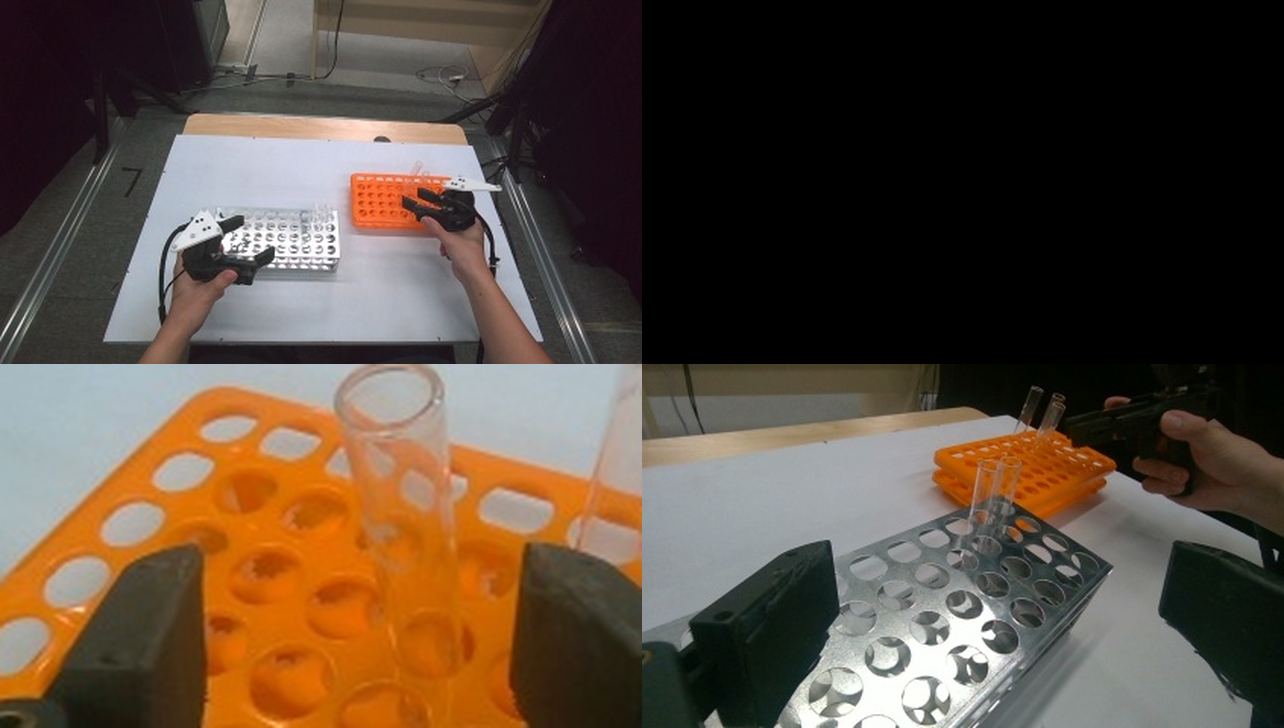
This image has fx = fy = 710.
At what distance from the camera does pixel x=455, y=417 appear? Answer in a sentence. Its depth is about 11 inches.
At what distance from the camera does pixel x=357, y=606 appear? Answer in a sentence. Its depth is about 6 inches.
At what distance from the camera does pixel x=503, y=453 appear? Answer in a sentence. Its depth is about 10 inches.
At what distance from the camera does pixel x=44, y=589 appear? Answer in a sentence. Its depth is about 7 inches.
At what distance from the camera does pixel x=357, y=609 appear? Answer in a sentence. Its depth is about 6 inches.
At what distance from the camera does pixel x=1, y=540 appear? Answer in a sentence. Its depth is about 11 inches.
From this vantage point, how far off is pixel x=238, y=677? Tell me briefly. 6 inches, roughly.
